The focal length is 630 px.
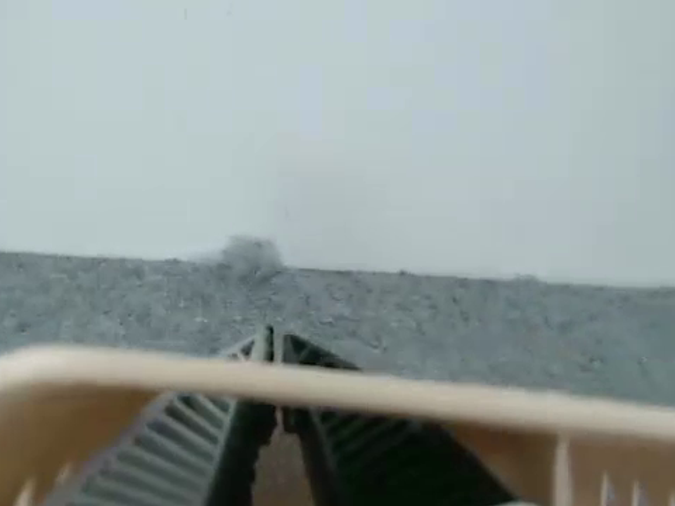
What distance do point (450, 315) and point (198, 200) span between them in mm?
146

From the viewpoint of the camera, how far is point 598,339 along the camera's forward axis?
34.8 centimetres

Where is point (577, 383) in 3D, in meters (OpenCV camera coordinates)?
(0.120, 0.065, 0.319)

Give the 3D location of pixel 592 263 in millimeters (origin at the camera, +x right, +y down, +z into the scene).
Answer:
(148, 6, 368)

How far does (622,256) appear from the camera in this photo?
0.366 meters

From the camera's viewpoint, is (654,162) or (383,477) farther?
(654,162)

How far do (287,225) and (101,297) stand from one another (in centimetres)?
9.8

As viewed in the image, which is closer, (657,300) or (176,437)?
(176,437)

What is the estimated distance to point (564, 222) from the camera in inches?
13.74

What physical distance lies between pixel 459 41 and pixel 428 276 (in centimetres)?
13.4

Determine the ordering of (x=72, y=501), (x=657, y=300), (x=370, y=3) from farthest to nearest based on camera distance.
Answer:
1. (x=657, y=300)
2. (x=370, y=3)
3. (x=72, y=501)

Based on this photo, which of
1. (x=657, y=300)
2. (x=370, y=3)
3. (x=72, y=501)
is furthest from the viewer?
(x=657, y=300)

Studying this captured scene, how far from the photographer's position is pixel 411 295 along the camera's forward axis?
350 mm

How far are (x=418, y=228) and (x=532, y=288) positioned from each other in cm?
8.5

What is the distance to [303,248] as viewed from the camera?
1.125 ft

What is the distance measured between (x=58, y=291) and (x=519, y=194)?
0.782ft

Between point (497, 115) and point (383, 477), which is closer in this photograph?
point (383, 477)

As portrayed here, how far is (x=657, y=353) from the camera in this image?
0.349 meters

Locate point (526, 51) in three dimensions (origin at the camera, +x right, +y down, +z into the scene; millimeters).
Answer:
(87, -93, 291)

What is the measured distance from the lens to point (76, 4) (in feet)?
0.870

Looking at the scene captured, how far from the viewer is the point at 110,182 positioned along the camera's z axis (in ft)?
1.019

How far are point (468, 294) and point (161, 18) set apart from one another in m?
0.213

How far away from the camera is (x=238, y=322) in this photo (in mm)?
314
